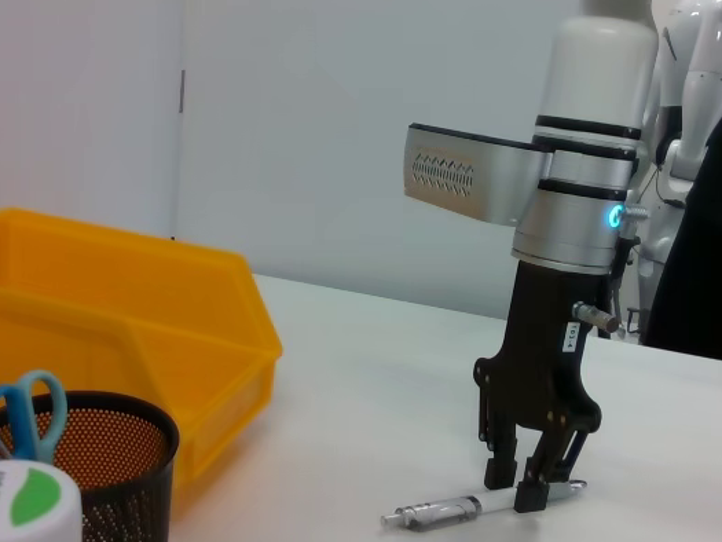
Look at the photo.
<question>Compared with the small white label at (x=571, y=334), is pixel (x=63, y=48) closer to the camera?</question>
<answer>No</answer>
<question>Can you tell how far pixel (x=495, y=519) is from the camera?</question>
<answer>506 millimeters</answer>
<question>hey which is further back, pixel (x=332, y=312) or pixel (x=135, y=259)</question>
<answer>Pixel (x=332, y=312)</answer>
